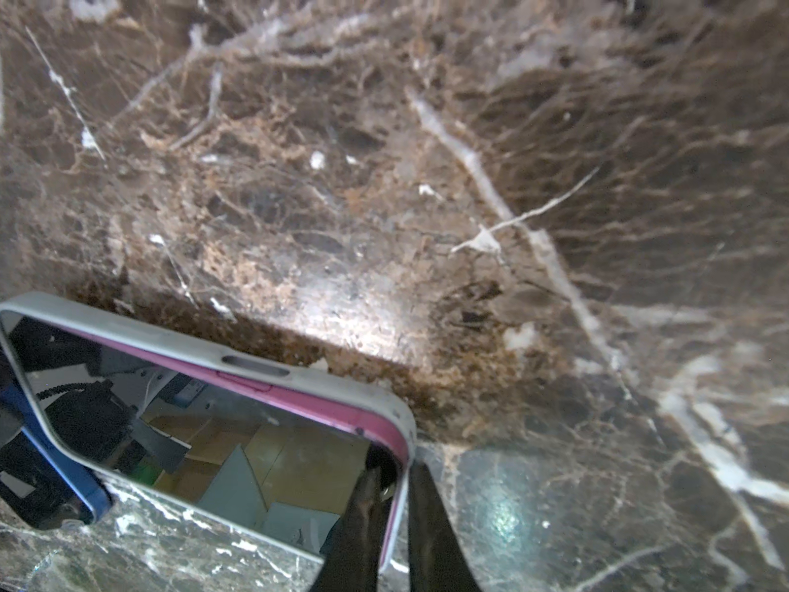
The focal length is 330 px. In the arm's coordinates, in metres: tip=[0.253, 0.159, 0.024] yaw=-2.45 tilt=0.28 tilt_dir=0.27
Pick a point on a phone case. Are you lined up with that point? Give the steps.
Phone case: at (357, 408)
Going straight down, the gripper lands at: (393, 475)
Gap right in the image: about -0.012 m
Gap up in the image: about 0.017 m
Image right, in the arm's axes = (cos(yaw), sin(yaw)) = (cos(-2.45), sin(-2.45)) = (-0.770, -0.638)
Image up, in the arm's axes = (-sin(yaw), cos(yaw)) = (0.638, -0.770)
Move = gap right * image right + gap up * image up = -0.012 * (-0.770, -0.638) + 0.017 * (0.638, -0.770) = (0.020, -0.005) m
Target = tip + move = (0.253, 0.159) + (0.020, -0.005) = (0.273, 0.154) m
Length of the move = sqrt(0.020^2 + (-0.005)^2) = 0.021 m
Lined up (within 0.02 m)? 0.021 >= 0.02, so no
